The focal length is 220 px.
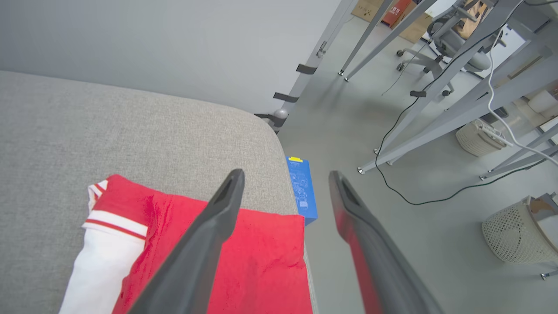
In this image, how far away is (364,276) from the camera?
2.61 inches

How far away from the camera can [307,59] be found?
0.494m

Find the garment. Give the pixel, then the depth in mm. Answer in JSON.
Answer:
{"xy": [257, 257], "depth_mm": 236}

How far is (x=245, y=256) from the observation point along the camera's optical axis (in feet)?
0.764

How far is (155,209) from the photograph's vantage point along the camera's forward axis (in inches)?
8.21

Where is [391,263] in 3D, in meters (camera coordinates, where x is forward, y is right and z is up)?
(0.062, 0.033, -0.032)

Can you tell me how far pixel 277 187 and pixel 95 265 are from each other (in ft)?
0.753

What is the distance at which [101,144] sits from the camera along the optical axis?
0.250 metres

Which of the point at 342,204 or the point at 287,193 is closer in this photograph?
the point at 342,204

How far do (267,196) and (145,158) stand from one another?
0.554 feet

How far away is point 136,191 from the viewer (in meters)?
0.222

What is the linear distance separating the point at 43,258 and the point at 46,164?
0.096 metres

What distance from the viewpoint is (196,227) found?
74 mm

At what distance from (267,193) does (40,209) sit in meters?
0.244

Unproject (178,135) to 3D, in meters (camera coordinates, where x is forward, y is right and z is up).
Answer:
(0.305, -0.141, 0.028)

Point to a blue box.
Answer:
(301, 191)

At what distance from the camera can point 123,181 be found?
8.73 inches

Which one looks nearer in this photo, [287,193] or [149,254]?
[149,254]

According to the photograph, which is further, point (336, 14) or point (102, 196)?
point (336, 14)
